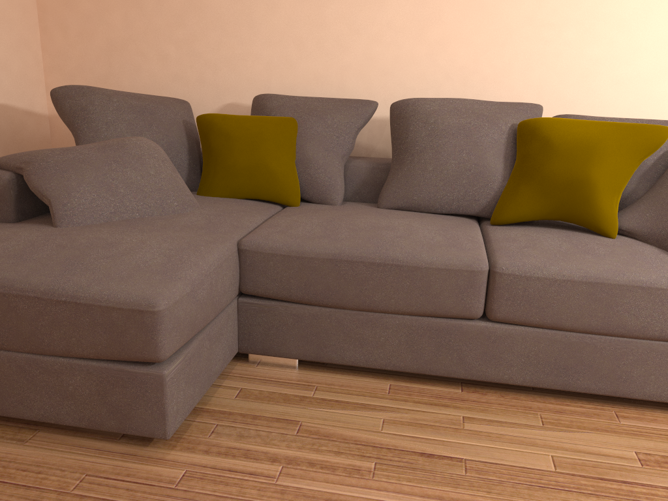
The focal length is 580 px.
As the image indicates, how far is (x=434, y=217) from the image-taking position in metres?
2.78

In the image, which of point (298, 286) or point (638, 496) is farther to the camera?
point (298, 286)

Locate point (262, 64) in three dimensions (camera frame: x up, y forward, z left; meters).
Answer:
(1.14, 3.55, 0.44)

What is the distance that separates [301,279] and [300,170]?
92cm

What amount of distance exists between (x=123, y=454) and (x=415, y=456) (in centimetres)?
95

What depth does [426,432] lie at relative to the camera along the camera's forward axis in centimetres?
204

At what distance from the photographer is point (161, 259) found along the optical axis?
202 centimetres

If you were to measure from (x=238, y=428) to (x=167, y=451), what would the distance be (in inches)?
9.9

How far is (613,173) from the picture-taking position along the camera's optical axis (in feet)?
8.03

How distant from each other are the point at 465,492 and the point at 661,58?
2648 mm

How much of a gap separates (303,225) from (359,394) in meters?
0.76

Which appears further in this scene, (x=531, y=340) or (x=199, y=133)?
(x=199, y=133)

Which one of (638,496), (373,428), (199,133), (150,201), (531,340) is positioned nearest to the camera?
(638,496)

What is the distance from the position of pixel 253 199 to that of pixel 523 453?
70.6 inches

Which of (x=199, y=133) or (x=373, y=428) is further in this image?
(x=199, y=133)

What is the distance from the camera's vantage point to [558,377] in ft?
7.31

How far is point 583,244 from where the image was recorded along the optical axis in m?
2.34

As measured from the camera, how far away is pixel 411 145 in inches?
115

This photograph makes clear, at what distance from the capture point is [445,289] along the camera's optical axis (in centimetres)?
221

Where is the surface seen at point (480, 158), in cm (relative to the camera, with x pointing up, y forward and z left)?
(44, 277, -70)

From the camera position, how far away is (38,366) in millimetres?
1870

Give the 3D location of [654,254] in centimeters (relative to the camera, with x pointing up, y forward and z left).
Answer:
(-2, 224, -124)

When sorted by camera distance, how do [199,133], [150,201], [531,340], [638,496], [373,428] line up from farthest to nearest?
[199,133]
[150,201]
[531,340]
[373,428]
[638,496]
